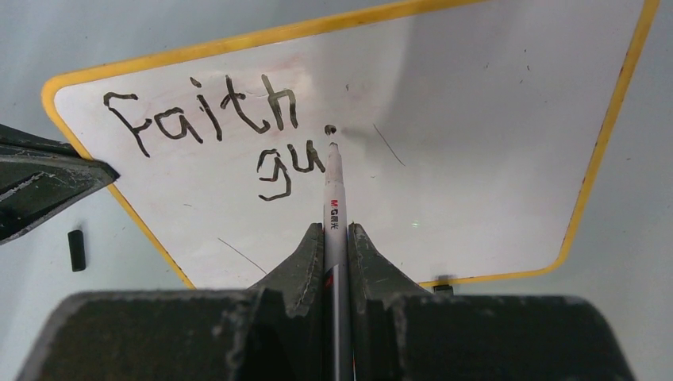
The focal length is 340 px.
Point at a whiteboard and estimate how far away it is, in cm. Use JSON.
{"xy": [466, 94], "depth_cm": 17.0}
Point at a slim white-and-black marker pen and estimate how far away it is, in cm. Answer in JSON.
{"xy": [337, 298], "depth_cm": 10.0}
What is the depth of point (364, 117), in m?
0.181
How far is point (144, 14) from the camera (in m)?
0.383
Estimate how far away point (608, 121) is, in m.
0.177
